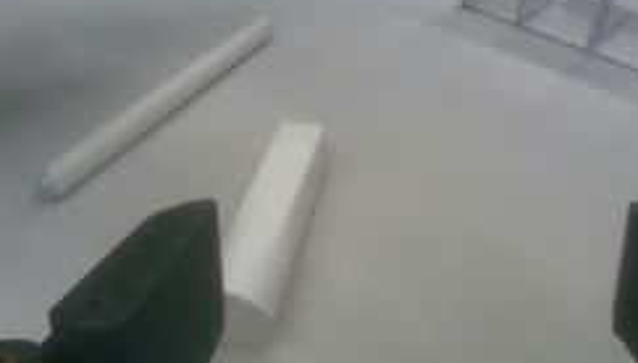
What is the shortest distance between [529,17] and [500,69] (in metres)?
0.043

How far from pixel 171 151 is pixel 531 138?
156mm

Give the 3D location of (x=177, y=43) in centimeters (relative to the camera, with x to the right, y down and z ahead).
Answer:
(-7.6, -7.5, 31.9)

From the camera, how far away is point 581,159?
0.753 feet

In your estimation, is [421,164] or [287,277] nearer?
[287,277]

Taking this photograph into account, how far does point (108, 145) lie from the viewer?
0.247 metres

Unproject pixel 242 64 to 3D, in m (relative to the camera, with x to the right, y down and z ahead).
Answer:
(-0.039, -0.060, 0.301)

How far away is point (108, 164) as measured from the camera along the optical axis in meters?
0.250

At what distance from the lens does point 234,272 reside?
170 mm

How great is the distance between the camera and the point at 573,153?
233 mm

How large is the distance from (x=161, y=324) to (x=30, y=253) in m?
0.164

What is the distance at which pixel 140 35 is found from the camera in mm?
327

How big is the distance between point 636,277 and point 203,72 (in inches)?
9.07

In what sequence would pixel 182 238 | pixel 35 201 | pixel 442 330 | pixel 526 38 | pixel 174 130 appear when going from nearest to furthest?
pixel 182 238 < pixel 442 330 < pixel 35 201 < pixel 174 130 < pixel 526 38

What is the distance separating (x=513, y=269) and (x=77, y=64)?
9.57 inches

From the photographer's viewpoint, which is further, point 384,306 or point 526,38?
point 526,38

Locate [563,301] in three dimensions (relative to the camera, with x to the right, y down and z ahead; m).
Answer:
(0.081, 0.039, 0.181)

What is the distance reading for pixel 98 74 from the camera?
30.2cm

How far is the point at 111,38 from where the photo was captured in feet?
1.074

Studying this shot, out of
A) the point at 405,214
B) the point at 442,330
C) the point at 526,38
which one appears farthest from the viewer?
the point at 526,38

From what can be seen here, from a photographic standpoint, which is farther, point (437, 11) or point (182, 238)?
point (437, 11)

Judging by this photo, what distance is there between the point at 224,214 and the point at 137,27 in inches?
6.41

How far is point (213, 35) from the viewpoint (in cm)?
32.3
